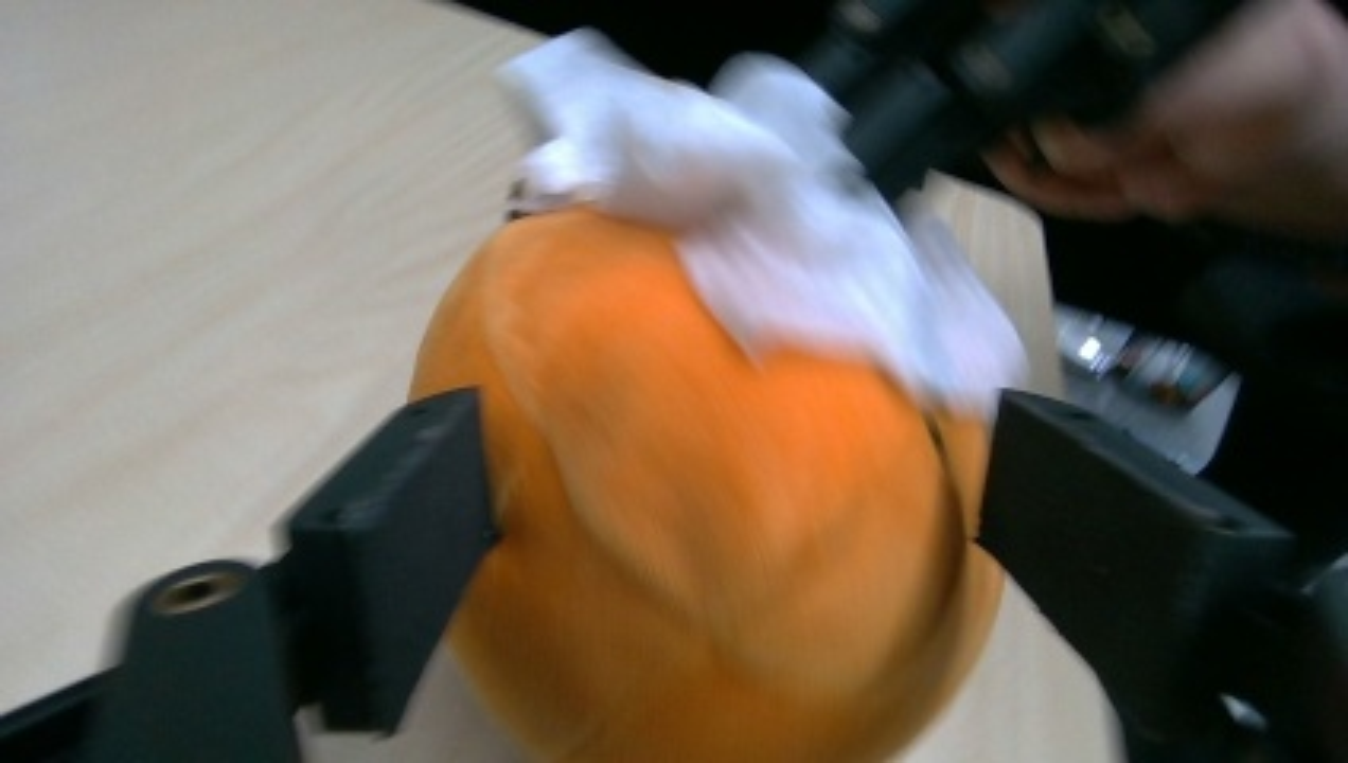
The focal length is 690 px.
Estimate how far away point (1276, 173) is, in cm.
19.1
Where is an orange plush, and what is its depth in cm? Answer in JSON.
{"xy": [726, 608], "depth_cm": 9.6}
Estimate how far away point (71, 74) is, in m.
0.303
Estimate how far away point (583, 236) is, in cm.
10.2
